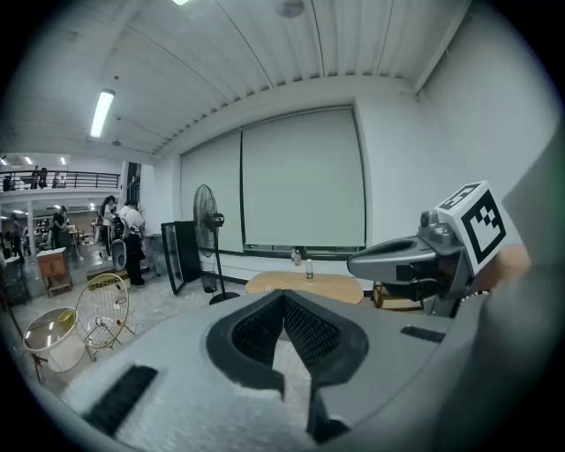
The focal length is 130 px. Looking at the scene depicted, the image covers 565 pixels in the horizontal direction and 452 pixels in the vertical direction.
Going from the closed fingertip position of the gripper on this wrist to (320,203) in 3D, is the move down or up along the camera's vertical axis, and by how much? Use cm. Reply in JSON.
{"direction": "up", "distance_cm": 34.4}

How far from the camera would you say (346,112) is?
4.687 ft

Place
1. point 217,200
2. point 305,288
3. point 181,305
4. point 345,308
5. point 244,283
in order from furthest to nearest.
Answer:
point 217,200 > point 244,283 > point 181,305 > point 305,288 > point 345,308

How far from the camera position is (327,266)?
1646mm

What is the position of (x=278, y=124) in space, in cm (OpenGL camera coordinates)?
(-6.0, 154.0, -172.5)

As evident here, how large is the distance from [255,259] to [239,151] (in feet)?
5.826

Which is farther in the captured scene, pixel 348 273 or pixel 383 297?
pixel 348 273

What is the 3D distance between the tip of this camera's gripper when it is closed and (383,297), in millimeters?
1594

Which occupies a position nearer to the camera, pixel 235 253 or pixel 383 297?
pixel 383 297

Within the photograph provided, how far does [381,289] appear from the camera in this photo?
1208 mm

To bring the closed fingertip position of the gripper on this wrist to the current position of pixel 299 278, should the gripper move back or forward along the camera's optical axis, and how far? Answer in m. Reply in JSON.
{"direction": "forward", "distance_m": 1.120}

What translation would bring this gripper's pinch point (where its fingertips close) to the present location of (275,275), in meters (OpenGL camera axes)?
(-0.075, -0.459, -1.199)

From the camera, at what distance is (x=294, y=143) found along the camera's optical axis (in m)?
1.692

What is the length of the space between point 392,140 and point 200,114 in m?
2.944

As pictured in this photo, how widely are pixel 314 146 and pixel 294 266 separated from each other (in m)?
1.628

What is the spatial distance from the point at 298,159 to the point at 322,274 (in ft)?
4.863

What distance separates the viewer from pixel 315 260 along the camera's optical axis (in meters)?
1.834

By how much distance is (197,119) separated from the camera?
5.968ft

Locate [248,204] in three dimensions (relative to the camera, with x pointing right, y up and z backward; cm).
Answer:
(-51.9, 32.7, -198.3)

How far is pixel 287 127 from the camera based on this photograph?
169.5 cm

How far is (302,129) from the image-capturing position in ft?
5.371

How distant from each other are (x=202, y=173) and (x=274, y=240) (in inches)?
74.70

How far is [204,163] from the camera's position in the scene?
2207mm

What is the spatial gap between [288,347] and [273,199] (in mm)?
1706

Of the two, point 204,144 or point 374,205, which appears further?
point 204,144

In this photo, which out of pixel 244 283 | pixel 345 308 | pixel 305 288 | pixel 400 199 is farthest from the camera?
pixel 244 283

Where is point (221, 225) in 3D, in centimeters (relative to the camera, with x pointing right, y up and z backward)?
(-67.9, 0.2, -139.7)
